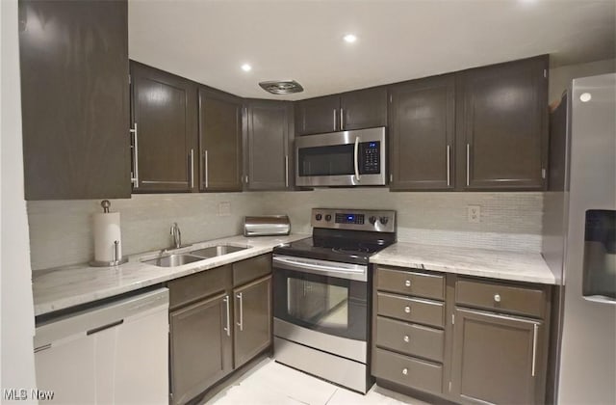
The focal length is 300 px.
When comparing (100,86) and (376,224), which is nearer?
(100,86)

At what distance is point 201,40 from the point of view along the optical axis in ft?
5.08

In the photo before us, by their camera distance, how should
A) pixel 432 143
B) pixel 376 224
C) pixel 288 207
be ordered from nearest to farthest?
pixel 432 143 < pixel 376 224 < pixel 288 207

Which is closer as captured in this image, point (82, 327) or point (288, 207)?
point (82, 327)

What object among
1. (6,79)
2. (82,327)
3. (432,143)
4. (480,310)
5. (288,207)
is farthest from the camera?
(288,207)

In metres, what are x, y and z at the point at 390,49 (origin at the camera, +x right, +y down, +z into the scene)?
(0.45, -0.84, 1.66)

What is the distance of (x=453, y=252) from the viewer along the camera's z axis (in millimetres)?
2113

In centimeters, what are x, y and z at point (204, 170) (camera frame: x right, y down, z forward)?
(-76, -24, 221)

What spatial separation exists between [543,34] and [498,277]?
1.24 m

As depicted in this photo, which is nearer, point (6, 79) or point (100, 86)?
point (6, 79)

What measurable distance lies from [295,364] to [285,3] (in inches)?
90.4

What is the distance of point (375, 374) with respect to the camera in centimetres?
201

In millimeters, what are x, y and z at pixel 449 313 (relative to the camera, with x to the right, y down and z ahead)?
(837, 655, 1781)

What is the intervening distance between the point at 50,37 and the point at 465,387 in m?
2.56

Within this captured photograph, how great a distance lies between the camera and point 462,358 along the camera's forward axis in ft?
5.77

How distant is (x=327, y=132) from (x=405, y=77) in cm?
70

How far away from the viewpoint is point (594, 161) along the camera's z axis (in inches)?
50.9

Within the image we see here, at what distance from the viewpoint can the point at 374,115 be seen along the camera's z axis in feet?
7.41

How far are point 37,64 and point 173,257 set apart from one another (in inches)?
56.1

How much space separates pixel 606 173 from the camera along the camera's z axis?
1.27m

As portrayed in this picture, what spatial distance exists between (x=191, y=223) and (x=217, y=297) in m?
0.82

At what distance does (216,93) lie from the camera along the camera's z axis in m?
2.29

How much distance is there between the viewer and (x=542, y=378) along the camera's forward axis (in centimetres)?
157
